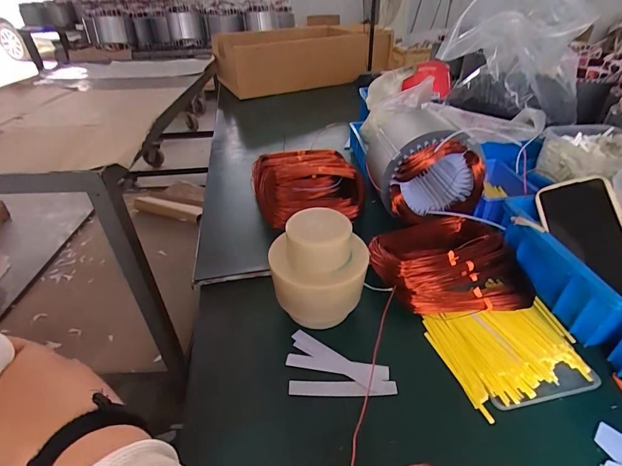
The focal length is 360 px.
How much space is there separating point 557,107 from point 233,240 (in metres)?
0.611

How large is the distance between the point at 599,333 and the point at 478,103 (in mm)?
497

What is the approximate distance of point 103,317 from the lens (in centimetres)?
142.8

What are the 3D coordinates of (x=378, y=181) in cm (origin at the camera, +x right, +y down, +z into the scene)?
(10.1, -7.8, 54.1)

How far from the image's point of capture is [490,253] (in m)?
0.454

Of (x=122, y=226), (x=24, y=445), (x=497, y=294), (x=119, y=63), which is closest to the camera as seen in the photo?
(x=24, y=445)

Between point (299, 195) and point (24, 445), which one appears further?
point (299, 195)

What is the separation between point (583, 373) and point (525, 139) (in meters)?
0.399

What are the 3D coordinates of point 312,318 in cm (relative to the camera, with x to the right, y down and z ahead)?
(0.2, 9.7, 40.5)

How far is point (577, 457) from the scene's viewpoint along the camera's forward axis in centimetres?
31.6

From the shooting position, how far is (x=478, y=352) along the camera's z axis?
384 mm

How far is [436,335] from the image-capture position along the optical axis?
16.11 inches

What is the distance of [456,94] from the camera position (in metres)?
0.744

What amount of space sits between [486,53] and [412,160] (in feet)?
1.361

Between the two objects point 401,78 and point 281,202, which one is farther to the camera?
point 401,78

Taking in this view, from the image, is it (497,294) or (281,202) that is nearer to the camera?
(497,294)

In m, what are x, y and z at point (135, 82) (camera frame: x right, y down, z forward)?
(-0.595, -0.511, 1.214)

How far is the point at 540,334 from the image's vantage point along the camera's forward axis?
40.5 centimetres

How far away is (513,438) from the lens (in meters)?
0.329

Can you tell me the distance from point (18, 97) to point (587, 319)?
1.562 metres

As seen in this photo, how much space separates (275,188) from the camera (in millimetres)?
629

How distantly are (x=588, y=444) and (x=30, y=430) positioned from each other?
45.1 cm

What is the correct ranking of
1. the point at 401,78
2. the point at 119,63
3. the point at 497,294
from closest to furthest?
the point at 497,294, the point at 401,78, the point at 119,63
